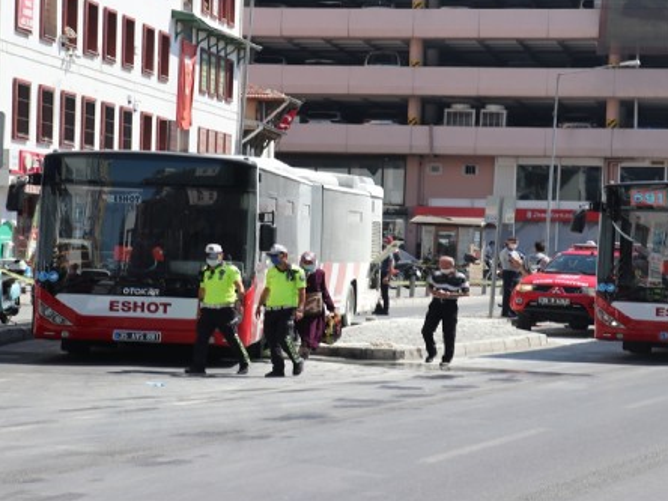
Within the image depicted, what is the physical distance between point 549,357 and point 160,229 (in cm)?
759

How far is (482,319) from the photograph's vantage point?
126ft

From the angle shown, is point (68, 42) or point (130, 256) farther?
point (68, 42)

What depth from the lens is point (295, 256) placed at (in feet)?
89.9

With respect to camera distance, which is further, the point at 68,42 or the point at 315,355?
the point at 68,42

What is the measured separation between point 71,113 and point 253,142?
2307 centimetres

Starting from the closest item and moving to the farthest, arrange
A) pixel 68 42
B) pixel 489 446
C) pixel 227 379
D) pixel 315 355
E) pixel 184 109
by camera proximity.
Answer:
1. pixel 489 446
2. pixel 227 379
3. pixel 315 355
4. pixel 68 42
5. pixel 184 109

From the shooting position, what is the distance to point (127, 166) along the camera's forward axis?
24.1 metres

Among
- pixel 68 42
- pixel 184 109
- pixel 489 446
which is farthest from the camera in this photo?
pixel 184 109

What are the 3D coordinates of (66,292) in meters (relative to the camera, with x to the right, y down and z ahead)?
(-3.47, 0.55, 23.77)

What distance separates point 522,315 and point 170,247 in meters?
13.3

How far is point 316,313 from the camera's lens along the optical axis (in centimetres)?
2471

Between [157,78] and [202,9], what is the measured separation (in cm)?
604

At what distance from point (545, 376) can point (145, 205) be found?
18.7 feet

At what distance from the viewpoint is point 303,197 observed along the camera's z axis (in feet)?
92.9

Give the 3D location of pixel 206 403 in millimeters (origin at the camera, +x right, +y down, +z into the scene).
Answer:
(-1257, 1518, 18081)

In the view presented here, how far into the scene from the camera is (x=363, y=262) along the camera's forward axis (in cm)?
3588

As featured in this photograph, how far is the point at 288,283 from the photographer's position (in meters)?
23.2

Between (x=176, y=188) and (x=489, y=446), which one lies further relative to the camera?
(x=176, y=188)

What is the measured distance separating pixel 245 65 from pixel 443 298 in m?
28.8

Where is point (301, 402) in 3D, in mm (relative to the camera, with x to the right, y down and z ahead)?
(-327, 1538, 18507)

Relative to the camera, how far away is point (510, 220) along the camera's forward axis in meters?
43.0

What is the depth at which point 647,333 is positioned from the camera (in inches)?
1089
